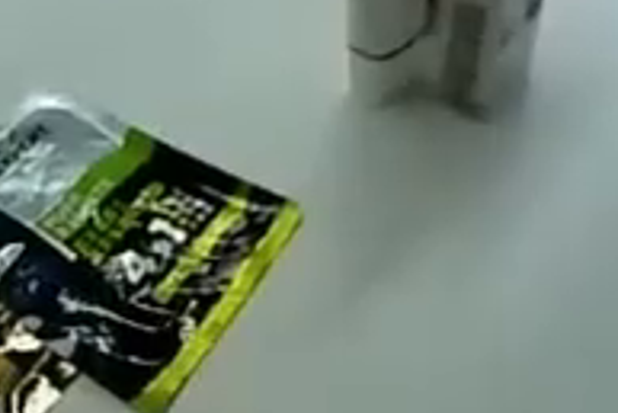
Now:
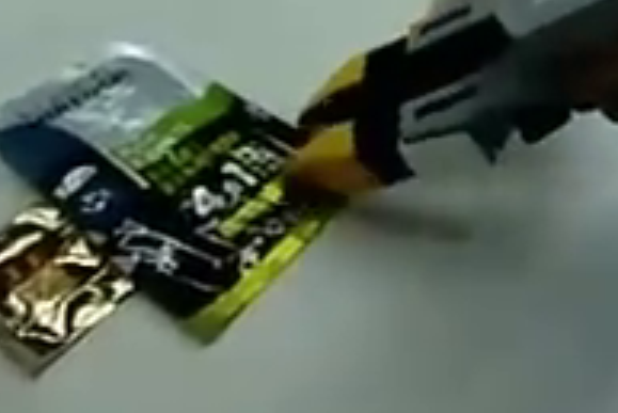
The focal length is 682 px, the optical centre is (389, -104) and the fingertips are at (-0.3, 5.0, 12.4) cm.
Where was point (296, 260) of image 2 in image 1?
[236, 319]
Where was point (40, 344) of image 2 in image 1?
out of view
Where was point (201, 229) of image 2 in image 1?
[134, 298]
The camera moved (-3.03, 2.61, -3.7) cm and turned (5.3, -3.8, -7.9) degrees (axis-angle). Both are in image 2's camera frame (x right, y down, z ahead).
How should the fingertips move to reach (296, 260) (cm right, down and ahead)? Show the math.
Same point in image 1: (236, 319)
Lens distortion: too large to triangulate
Estimated depth ≈ 24.5 cm
Right of the camera ≈ -3.7 cm
Down from the camera ≈ 14.7 cm
From the fingertips = (right, down, depth) − fingertips = (-3.7, 14.7, 24.5) − (-0.3, 5.0, 12.4) = (-3.4, 9.7, 12.1) cm
Between the fingers? no
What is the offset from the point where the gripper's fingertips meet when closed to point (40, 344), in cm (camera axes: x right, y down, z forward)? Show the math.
Same point in image 1: out of view, so can't triangulate
Estimated depth ≈ 18.1 cm
Right of the camera ≈ -12.5 cm
Down from the camera ≈ 16.0 cm
From the fingertips = (right, down, depth) − fingertips = (-12.5, 16.0, 18.1) − (-0.3, 5.0, 12.4) = (-12.2, 11.0, 5.7) cm
Between the fingers? no
